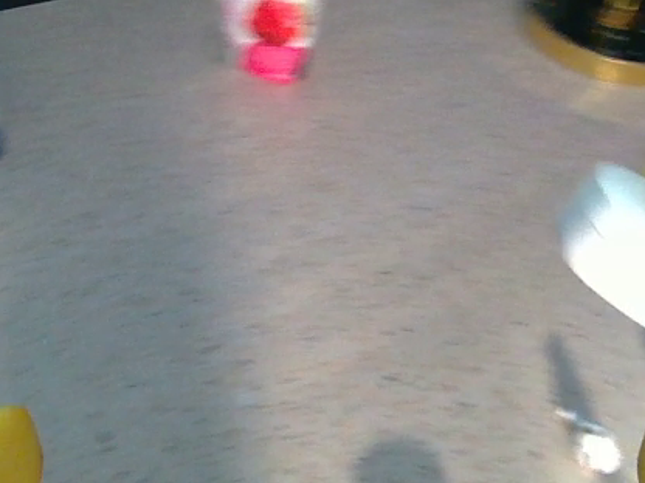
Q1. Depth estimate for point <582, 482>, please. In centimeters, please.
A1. I'd estimate 27.4 cm.

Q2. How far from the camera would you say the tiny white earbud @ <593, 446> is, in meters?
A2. It's 0.280 m away.

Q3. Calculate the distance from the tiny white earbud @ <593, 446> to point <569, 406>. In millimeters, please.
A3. The distance is about 23 mm.

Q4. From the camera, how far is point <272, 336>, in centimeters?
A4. 31.4 cm from the camera.

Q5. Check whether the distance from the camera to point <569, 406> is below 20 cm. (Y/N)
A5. N.

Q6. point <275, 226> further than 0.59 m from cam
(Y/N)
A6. N.

